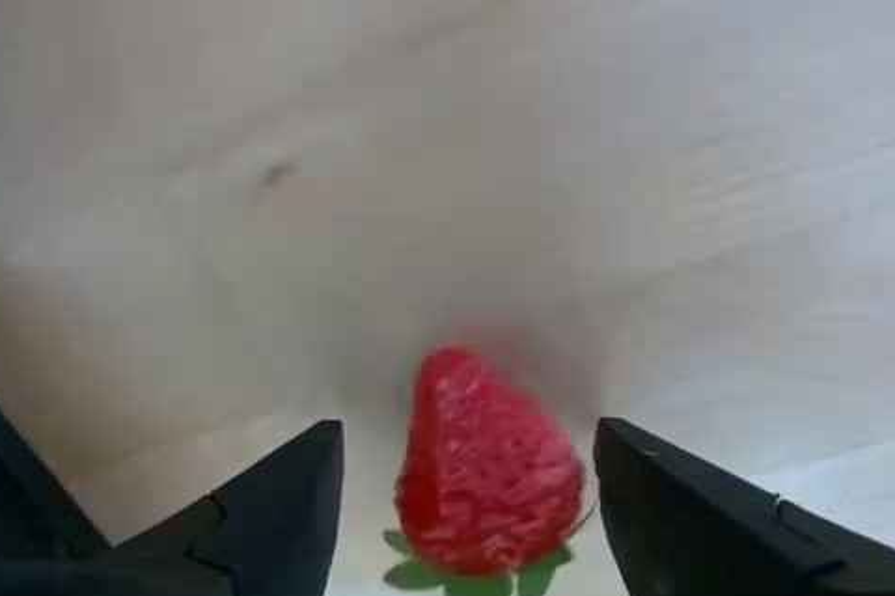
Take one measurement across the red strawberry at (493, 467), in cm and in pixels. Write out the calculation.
Real span ≈ 2.9 cm
Endpoints: (474, 575), (508, 386)
Span in the image = √((508 − 474)² + (575 − 386)²) = 192 px
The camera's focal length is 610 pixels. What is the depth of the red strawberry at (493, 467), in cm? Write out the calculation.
Distance = focal length × real span / span in the image = 610 × 2.9 / 192 = 9.2 cm
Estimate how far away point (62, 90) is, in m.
0.087
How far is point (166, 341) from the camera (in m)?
0.104
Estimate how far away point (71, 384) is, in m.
0.109
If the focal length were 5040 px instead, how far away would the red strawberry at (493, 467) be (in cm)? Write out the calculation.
Distance = focal length × real span / span in the image = 5040 × 2.9 / 192 = 76.1 cm
